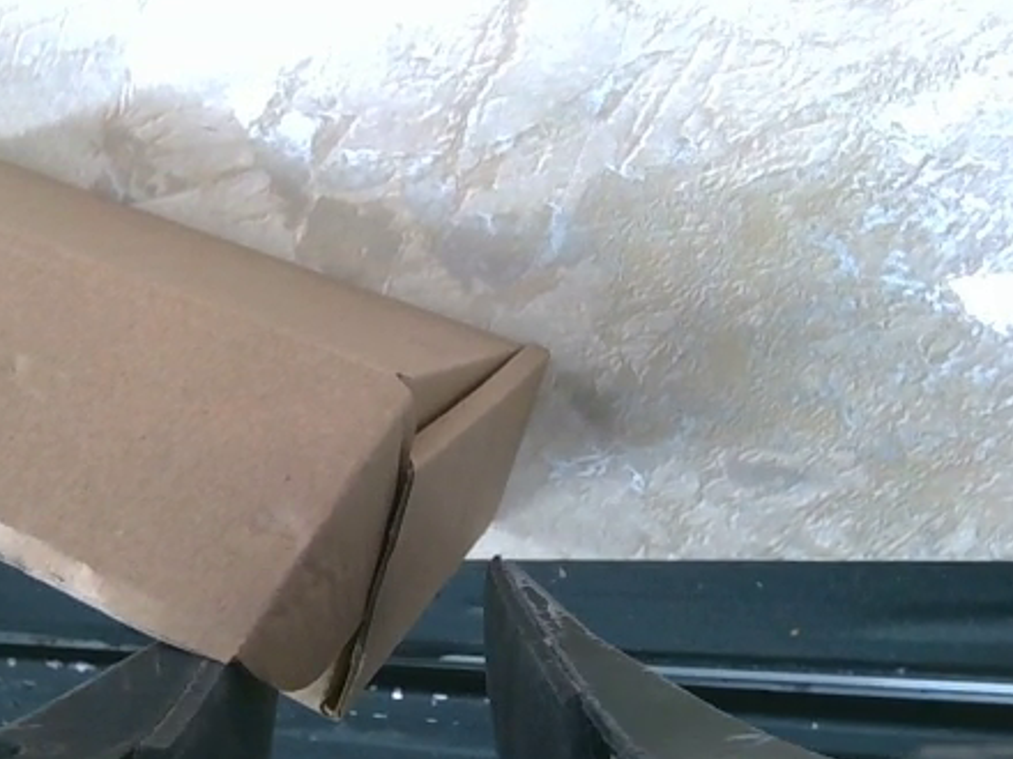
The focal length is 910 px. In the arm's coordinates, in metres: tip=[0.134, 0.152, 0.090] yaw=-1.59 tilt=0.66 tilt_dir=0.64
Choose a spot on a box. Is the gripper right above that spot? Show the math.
Box: at (242, 449)
Spot straight below the gripper: (378, 582)
Gap right in the image ≈ -0.013 m
Gap up in the image ≈ 0.028 m
Image right, in the arm's axes = (cos(yaw), sin(yaw)) = (cos(-1.59), sin(-1.59)) = (-0.019, -1.000)
Image up, in the arm's axes = (-sin(yaw), cos(yaw)) = (1.000, -0.019)
Move = gap right · image right + gap up · image up = -0.013 · (-0.019, -1.000) + 0.028 · (1.000, -0.019) = (0.028, 0.012) m
Goal = tip + move = (0.134, 0.152) + (0.028, 0.012) = (0.162, 0.164) m
Length of the move = √(0.028² + 0.012²) = 0.030 m
Lined up (within 0.02 m)? 0.030 ≥ 0.02, so no
